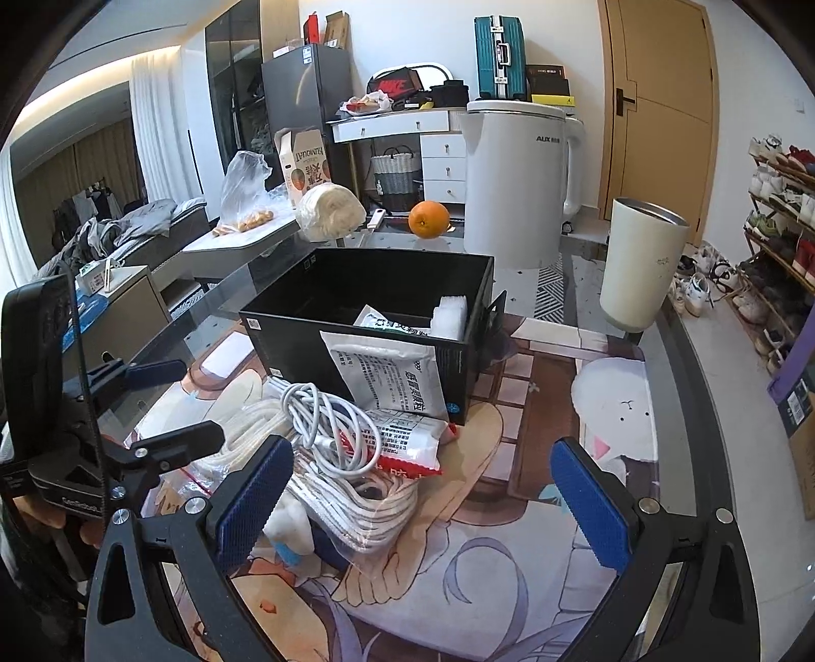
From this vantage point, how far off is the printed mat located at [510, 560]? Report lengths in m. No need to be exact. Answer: 0.14 meters
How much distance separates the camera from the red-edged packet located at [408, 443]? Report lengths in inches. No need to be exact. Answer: 6 inches
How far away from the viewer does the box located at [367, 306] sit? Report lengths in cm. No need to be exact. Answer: 30 centimeters
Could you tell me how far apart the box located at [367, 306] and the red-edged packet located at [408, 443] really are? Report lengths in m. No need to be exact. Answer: 0.18 meters
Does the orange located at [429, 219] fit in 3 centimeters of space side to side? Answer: Nope
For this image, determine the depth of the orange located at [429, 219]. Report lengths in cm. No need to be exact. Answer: 45 centimeters
